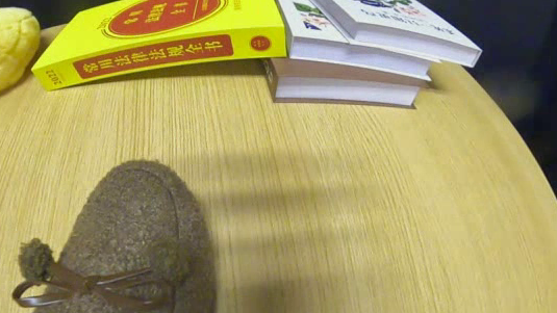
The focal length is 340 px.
[request] Estimate depth: the brown fuzzy shoe near 132,264.
A: 38.4 cm
B: 7.6 cm
C: 13.1 cm
D: 22.4 cm
[reply] C
[request] how far is the yellow book near 169,33 from the spot at 142,89 in real life
A: 6.8 cm
B: 11.8 cm
[reply] A
[request] What's the spatial distance between the spot at 13,173 and the brown fuzzy shoe near 132,264?
A: 19.5 cm
B: 42.3 cm
C: 91.6 cm
D: 9.0 cm
[reply] A
[request] I need to know which of the yellow book near 169,33 and the wooden table near 393,264 is farther from the camera.
A: the yellow book
B: the wooden table
[reply] A
[request] which one closer to camera, the spot at 142,89 or the spot at 66,235?
A: the spot at 66,235
B: the spot at 142,89
[reply] A
[request] Distance between the spot at 66,235 and the spot at 418,127 please
A: 30.9 cm
B: 61.7 cm
C: 43.6 cm
[reply] A
[request] If I'm looking through this camera, how far away is the spot at 419,301?
A: 9.9 cm
B: 5.1 cm
C: 19.2 cm
[reply] C
